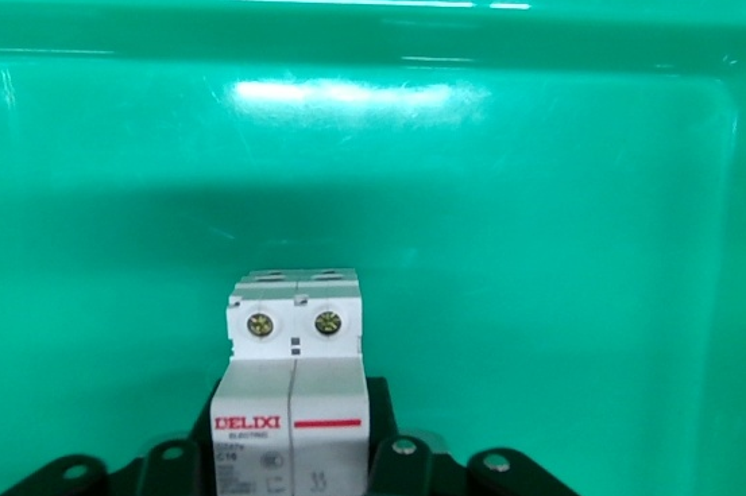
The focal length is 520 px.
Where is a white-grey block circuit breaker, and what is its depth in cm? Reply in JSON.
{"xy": [292, 419], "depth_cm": 11.6}
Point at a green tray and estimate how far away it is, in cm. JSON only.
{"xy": [525, 146], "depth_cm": 17.4}
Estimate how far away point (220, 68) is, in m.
0.17
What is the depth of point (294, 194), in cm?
17.5
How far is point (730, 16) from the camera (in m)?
0.14
